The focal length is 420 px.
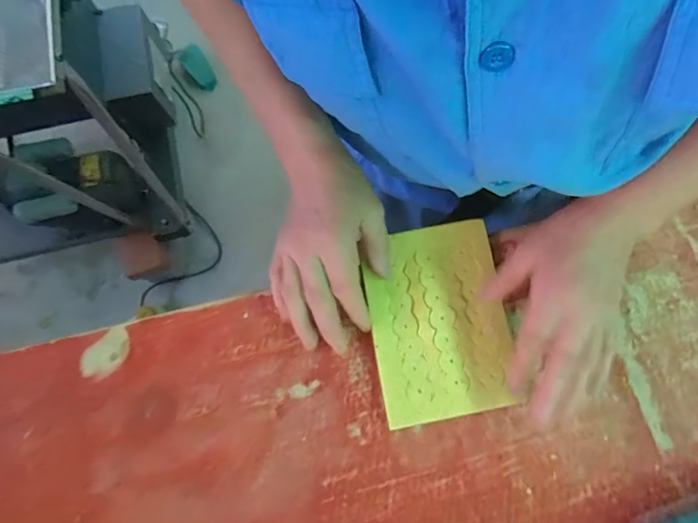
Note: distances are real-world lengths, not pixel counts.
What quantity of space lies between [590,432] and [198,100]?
4.676 feet

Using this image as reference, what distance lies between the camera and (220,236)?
1.395 meters

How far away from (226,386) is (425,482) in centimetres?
17.9

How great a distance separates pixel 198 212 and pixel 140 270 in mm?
283

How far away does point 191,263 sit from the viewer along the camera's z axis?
4.203 feet

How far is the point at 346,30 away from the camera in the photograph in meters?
0.224

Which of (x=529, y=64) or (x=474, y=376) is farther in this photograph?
(x=474, y=376)

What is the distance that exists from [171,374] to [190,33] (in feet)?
4.619

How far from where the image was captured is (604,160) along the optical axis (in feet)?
0.859

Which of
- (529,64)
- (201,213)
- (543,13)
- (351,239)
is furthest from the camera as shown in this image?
(201,213)

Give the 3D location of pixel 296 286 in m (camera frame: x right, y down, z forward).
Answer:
(-0.041, 0.020, 0.346)

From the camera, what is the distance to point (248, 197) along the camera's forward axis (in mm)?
1551

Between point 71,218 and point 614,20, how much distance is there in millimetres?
1103

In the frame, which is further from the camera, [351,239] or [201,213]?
[201,213]

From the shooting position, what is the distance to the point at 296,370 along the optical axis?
0.359 meters

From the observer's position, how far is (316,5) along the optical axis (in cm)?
21.9

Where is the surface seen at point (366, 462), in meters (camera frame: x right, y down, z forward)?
(0.015, 0.162, 0.340)

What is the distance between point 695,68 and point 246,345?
0.345 m

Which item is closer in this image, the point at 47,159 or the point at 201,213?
the point at 47,159

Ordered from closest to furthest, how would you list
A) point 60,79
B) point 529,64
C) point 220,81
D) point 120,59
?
point 529,64, point 60,79, point 120,59, point 220,81

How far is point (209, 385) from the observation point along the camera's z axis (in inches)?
14.24

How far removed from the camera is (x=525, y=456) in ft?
1.096

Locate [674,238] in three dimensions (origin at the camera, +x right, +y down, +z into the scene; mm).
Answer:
(301, -21, 367)
